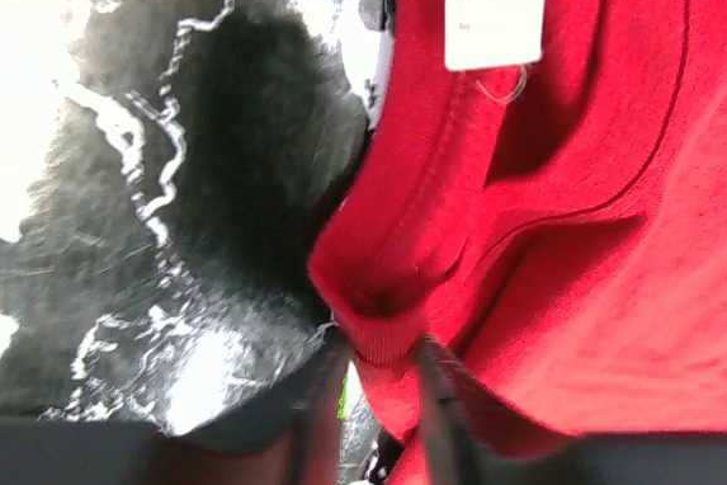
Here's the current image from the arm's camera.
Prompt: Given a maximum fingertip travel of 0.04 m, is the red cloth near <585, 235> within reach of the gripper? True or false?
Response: False.

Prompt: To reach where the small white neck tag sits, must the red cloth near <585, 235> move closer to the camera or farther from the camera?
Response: closer

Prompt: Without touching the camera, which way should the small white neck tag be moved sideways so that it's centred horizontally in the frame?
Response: left

